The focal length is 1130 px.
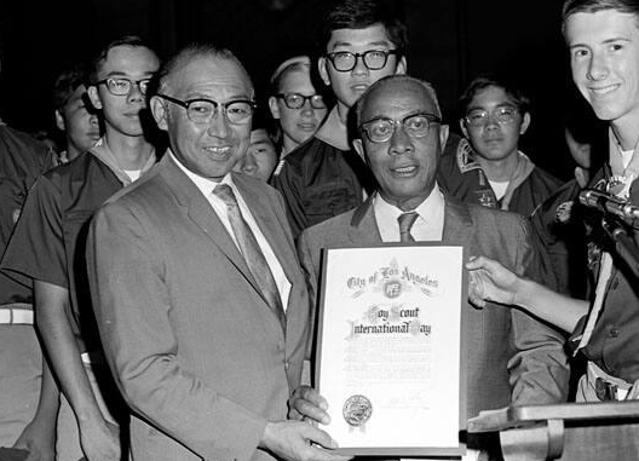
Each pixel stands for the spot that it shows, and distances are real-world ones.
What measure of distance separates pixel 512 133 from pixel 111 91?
2.10 meters

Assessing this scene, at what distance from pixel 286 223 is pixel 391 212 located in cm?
31

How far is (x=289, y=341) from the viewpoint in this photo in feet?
9.89

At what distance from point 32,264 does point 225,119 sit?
100cm

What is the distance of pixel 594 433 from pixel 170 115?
57.6 inches

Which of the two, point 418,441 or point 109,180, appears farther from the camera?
point 109,180

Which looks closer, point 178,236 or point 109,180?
point 178,236

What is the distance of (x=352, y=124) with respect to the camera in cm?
385

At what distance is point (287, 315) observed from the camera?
3.04 metres

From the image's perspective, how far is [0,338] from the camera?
379cm

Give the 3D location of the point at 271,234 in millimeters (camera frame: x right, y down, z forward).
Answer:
(-134, 10, 3156)

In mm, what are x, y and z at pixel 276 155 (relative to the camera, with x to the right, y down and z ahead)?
(-190, -332, 4983)

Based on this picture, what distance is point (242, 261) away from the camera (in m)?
2.93

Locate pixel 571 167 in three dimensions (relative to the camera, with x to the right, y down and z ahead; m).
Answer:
(1.96, -0.49, 8.74)

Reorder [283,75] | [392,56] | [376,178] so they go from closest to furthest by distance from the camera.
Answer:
[376,178] → [392,56] → [283,75]

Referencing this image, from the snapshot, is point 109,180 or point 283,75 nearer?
point 109,180

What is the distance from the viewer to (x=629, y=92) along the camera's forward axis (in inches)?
111

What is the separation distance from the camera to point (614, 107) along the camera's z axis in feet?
9.33

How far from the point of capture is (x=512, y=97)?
209 inches

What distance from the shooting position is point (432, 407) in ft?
9.17

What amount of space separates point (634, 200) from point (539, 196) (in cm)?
243

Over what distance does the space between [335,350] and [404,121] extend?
725mm

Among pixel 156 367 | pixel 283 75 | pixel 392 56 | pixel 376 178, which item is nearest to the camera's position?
pixel 156 367
